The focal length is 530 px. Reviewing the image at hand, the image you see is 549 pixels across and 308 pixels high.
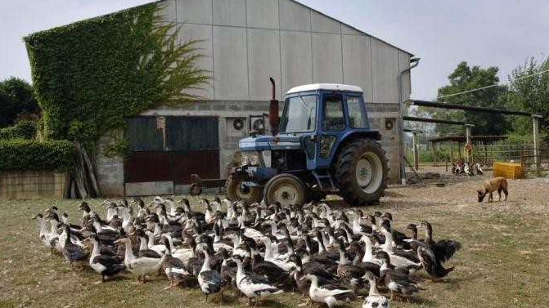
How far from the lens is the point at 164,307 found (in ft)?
20.5

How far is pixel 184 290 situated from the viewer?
7.04 meters

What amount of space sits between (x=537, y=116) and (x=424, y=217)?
1805cm

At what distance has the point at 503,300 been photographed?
621 cm

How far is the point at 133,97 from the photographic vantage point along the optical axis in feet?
65.4

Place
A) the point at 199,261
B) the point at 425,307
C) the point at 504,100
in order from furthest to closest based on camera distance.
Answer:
1. the point at 504,100
2. the point at 199,261
3. the point at 425,307

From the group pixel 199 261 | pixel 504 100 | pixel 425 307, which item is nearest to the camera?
pixel 425 307

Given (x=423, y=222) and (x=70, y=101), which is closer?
(x=423, y=222)

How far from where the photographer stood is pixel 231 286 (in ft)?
22.7

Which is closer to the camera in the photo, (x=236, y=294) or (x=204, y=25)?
(x=236, y=294)

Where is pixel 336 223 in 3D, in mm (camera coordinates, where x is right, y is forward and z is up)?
(1229, 10521, -1374)

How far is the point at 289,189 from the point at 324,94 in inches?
106

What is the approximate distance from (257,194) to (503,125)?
44.9 metres

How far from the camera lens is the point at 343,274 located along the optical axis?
267 inches

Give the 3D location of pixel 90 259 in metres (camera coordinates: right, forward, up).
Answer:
(-2.69, 7.76, -1.54)

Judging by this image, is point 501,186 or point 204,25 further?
point 204,25

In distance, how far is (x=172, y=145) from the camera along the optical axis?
792 inches

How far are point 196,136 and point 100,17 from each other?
567 centimetres

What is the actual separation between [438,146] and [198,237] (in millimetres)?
53885

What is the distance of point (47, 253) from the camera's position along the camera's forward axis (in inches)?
354

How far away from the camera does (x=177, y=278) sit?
7.22 metres

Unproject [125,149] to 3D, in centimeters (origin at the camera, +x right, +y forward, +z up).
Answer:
(-547, 1956, 15)

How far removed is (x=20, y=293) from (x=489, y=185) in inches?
495
